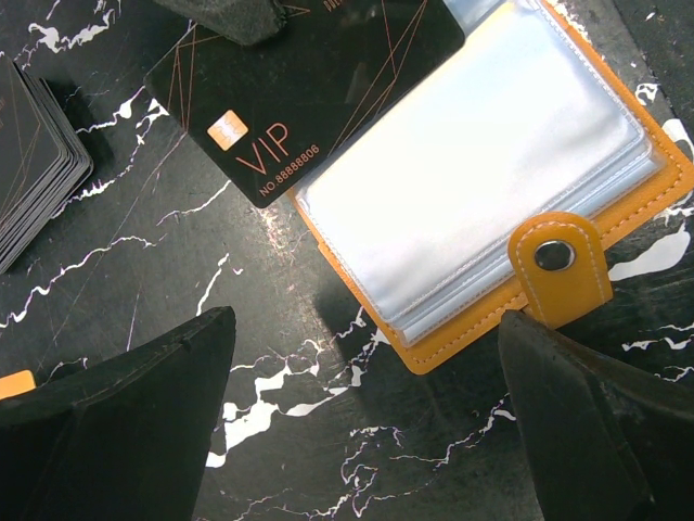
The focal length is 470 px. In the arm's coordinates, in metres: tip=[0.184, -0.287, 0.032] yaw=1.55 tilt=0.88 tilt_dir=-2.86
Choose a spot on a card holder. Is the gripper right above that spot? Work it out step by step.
Card holder: at (519, 154)
Where the gripper would land: (373, 316)
Gap right in the image ~ 0.046 m
Gap up in the image ~ 0.050 m
Image right, in the arm's axes = (cos(yaw), sin(yaw)) = (cos(1.55), sin(1.55)) = (0.021, 1.000)
Image up, in the arm's axes = (-sin(yaw), cos(yaw)) = (-1.000, 0.021)
Move = gap right * image right + gap up * image up = 0.046 * (0.021, 1.000) + 0.050 * (-1.000, 0.021) = (-0.049, 0.047) m
Target = tip + move = (0.184, -0.287) + (-0.049, 0.047) = (0.135, -0.240) m
Length of the move = sqrt((-0.049)**2 + 0.047**2) = 0.068 m
Lined up (within 0.02 m)? 0.068 >= 0.02, so no
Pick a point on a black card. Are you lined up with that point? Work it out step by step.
Black card: at (270, 102)
Where the gripper would land: (373, 316)
Gap right in the image ~ -0.026 m
Gap up in the image ~ 0.066 m
Image right, in the arm's axes = (cos(yaw), sin(yaw)) = (cos(1.55), sin(1.55)) = (0.021, 1.000)
Image up, in the arm's axes = (-sin(yaw), cos(yaw)) = (-1.000, 0.021)
Move = gap right * image right + gap up * image up = -0.026 * (0.021, 1.000) + 0.066 * (-1.000, 0.021) = (-0.067, -0.025) m
Target = tip + move = (0.184, -0.287) + (-0.067, -0.025) = (0.117, -0.312) m
Length of the move = sqrt((-0.067)**2 + (-0.025)**2) = 0.072 m
Lined up (within 0.02 m)? 0.072 >= 0.02, so no
